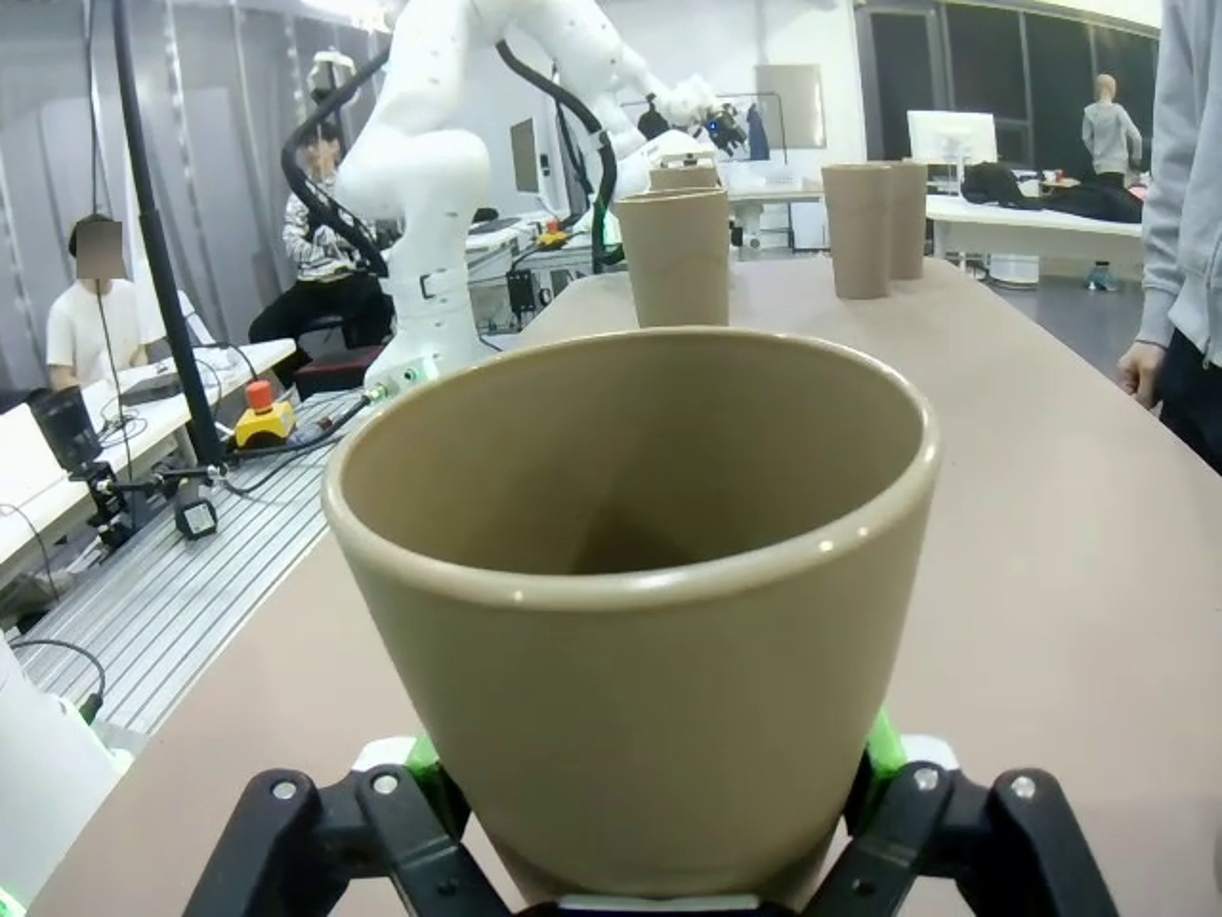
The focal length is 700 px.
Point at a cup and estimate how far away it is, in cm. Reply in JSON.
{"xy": [676, 230], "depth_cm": 47.6}
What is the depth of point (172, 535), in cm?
76.4
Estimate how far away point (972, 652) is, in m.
0.256
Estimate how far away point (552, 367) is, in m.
0.115
